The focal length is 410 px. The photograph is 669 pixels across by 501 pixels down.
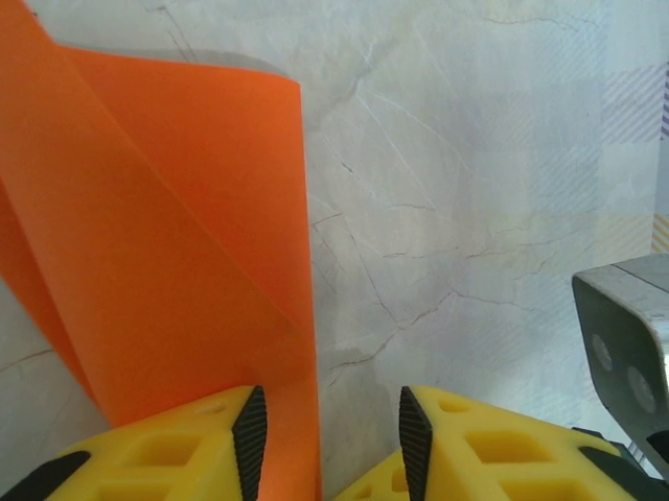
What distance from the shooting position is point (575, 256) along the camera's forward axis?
0.27 m

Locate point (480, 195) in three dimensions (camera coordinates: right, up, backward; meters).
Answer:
(0.065, 0.024, -0.175)

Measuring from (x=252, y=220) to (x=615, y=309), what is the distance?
3.61 inches

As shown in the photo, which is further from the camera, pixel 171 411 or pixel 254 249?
pixel 254 249

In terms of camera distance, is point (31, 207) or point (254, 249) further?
point (254, 249)

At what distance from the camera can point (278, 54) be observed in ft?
0.33

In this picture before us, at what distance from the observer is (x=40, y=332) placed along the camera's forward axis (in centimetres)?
7.3

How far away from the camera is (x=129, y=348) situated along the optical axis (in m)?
0.08

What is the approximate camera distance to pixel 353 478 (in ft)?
0.44

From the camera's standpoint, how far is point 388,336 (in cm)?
14.1

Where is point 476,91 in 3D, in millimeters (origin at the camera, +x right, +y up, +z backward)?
(60, 65, -165)

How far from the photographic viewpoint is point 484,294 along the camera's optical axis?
0.612 ft

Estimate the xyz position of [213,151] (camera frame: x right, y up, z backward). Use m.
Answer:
(-0.025, 0.022, -0.089)

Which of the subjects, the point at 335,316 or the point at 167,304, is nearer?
the point at 167,304

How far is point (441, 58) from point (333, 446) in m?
0.14

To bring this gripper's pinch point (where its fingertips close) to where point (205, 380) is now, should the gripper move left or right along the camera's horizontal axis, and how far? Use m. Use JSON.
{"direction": "left", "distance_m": 0.029}

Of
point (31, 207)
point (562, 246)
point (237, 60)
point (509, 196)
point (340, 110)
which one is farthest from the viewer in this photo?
point (562, 246)

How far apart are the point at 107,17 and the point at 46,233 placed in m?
0.04

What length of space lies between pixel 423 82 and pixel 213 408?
0.400 feet

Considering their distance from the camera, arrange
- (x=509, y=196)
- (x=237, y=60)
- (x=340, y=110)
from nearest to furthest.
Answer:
(x=237, y=60) → (x=340, y=110) → (x=509, y=196)

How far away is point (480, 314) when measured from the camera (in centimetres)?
18.5

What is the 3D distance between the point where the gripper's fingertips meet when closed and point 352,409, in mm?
43

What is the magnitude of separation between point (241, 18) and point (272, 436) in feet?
0.34

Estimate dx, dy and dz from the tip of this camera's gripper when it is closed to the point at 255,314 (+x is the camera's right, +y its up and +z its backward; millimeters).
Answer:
(-18, 20, -6)

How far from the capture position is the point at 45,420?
0.07 metres

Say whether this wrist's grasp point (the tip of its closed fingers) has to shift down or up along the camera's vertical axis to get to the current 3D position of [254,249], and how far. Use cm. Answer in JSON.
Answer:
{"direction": "up", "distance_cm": 3.6}

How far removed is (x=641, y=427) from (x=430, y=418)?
0.248 feet
